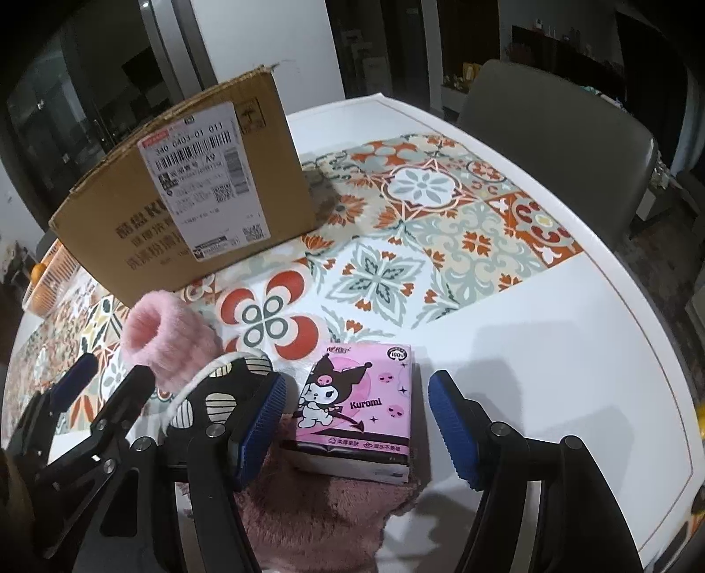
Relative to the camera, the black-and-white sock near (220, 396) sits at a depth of 4.6 inches.
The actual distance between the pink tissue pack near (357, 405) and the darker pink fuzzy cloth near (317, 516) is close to 2.1 inches.
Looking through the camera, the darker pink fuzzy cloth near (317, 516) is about 3.5 inches away.
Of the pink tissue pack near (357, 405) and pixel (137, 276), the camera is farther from pixel (137, 276).
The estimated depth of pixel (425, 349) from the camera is 6.5 inches.
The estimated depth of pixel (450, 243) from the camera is 8.3 inches.
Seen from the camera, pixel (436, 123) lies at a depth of 13.8 inches.
